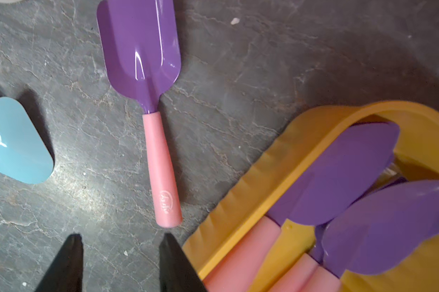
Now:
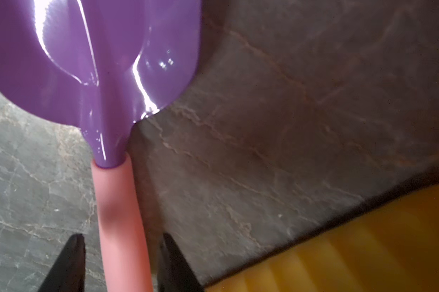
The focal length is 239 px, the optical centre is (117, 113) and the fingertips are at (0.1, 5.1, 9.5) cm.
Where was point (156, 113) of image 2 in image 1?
[168, 90]
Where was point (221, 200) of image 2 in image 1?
[207, 139]
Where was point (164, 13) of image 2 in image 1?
[167, 47]
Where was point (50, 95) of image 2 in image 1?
[125, 85]
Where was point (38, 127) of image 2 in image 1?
[117, 104]
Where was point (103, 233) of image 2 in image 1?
[148, 153]
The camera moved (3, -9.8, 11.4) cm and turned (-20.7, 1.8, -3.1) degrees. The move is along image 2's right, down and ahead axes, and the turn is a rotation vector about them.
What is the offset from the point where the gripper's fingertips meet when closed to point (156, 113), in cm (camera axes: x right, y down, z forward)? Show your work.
Match in image 1: (168, 90)
Lens distortion: small
Without the rotation = (168, 90) rotated by (20.7, -1.8, 3.1) degrees = (169, -1)
Parallax in y = -1 - 113 = -114 px
Pixels from centre = -1 - 113 = -114 px
Depth = (focal length * move down - pixels from centre * move ahead) / parallax = (239 * (-9.8) - (-114) * 11.4) / (-114) = (-2342.2 - (-1299.6)) / (-114) = -1042.6 / (-114) = 9.1 cm
Right of the camera = (x - centre x) * depth / focal length = (156 - 117) * 9.1 / 239 = 1.5 cm
Down from the camera = (y - centre y) * depth / focal length = (113 - 113) * 9.1 / 239 = 0.0 cm
Offset = (right, down, depth) - fingertips = (1.5, 0.0, 9.1) - (0.1, 5.1, 9.5) = (1.4, -5.1, -0.4) cm
Between the fingers? no
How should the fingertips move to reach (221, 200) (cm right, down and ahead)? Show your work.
Match in image 1: (207, 139)
Lens distortion: small
Without the rotation = (207, 139) rotated by (20.7, -1.8, 3.1) degrees = (201, 56)
Parallax in y = 56 - 200 = -144 px
Pixels from centre = 56 - 113 = -57 px
Depth = (focal length * move down - pixels from centre * move ahead) / parallax = (239 * (-9.8) - (-57) * 11.4) / (-144) = (-2342.2 - (-649.8)) / (-144) = -1692.4 / (-144) = 11.8 cm
Right of the camera ≈ 5.1 cm
Down from the camera ≈ 4.0 cm
Offset = (right, down, depth) - fingertips = (5.1, 4.0, 11.8) - (0.1, 5.1, 9.5) = (5.0, -1.1, 2.3) cm
Between the fingers? no
